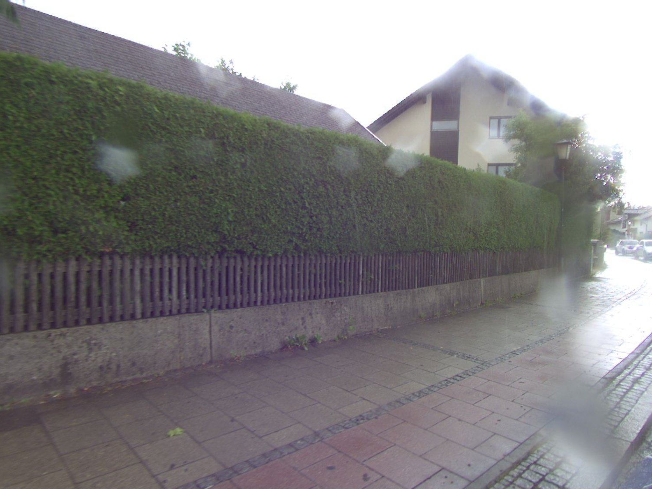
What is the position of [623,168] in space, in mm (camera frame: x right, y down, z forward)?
(9730, -2407, 14429)

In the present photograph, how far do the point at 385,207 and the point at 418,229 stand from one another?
91 centimetres

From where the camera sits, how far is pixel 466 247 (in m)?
8.22

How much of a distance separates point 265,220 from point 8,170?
237cm

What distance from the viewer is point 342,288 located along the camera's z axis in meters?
5.78

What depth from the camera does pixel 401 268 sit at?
265 inches

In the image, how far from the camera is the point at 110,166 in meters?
3.64

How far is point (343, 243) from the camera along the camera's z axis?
18.7 feet

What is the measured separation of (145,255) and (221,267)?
0.80 m

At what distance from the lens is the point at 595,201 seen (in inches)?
611

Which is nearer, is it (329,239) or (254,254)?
(254,254)

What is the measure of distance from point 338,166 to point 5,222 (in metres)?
3.61

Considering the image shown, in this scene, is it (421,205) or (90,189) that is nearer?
(90,189)

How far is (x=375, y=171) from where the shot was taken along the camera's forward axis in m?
6.08

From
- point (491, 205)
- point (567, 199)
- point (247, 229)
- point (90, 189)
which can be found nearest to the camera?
point (90, 189)

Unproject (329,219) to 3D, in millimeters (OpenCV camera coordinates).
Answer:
(46, -304, 5456)

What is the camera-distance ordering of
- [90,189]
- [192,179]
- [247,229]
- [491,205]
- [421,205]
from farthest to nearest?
[491,205] → [421,205] → [247,229] → [192,179] → [90,189]

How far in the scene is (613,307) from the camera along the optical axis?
902cm

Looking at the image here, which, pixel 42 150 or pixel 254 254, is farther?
pixel 254 254

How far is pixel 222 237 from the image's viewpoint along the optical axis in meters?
4.44

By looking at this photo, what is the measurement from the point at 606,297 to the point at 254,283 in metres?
9.07

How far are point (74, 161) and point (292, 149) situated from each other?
7.71 feet

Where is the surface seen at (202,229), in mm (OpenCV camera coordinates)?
(-1224, -143, 4233)
